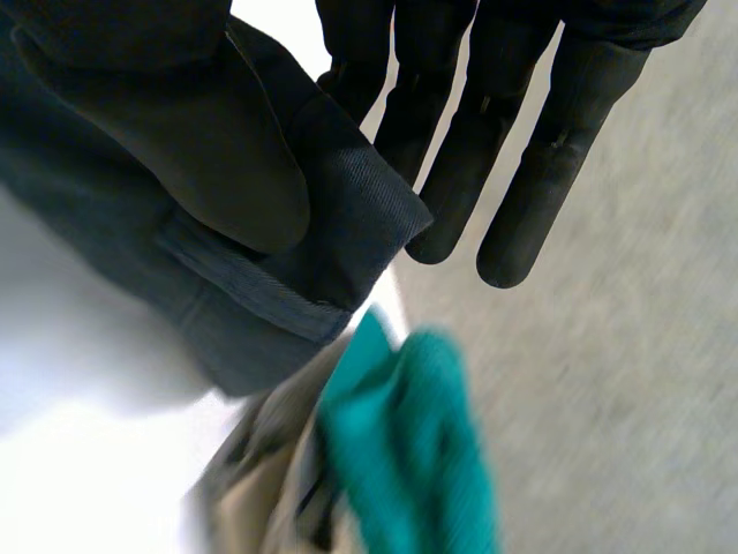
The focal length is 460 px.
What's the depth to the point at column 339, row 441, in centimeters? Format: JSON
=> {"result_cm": 22.8}
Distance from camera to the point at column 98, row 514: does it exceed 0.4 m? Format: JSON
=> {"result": false}
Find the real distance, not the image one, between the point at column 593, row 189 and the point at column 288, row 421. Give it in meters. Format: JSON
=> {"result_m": 0.476}
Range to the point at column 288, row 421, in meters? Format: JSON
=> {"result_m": 0.280}
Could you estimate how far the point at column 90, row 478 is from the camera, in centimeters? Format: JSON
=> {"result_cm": 20.4}
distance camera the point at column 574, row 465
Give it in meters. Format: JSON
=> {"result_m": 0.655}
